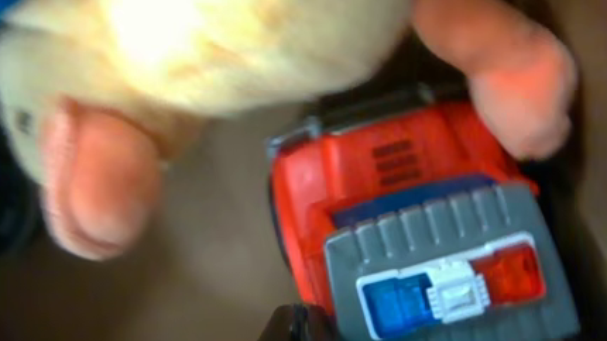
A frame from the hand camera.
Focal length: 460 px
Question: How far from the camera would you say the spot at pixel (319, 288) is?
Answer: About 9.8 cm

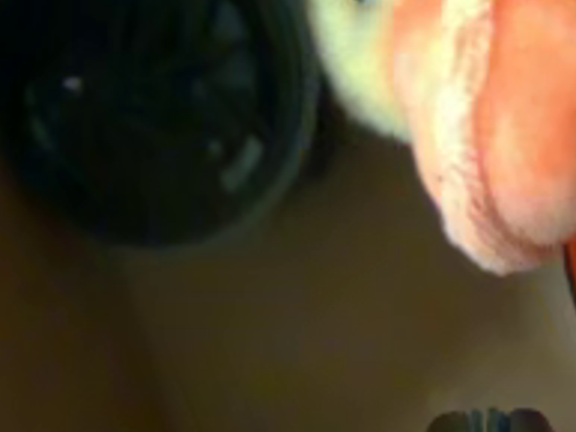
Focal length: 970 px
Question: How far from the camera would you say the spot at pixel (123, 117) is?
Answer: About 14.8 cm

